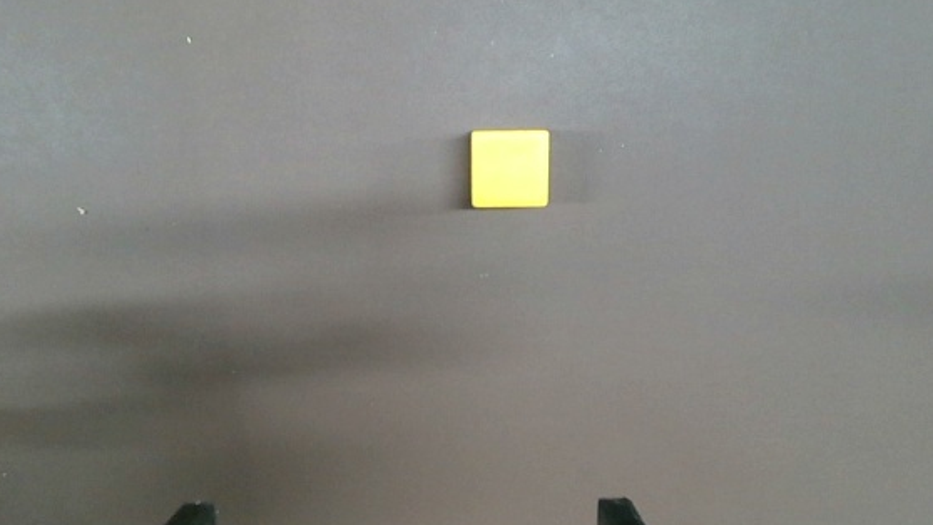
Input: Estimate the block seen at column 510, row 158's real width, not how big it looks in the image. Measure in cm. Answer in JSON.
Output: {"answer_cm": 5.2}
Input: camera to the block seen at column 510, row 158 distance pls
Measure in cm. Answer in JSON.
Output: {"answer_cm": 43.7}
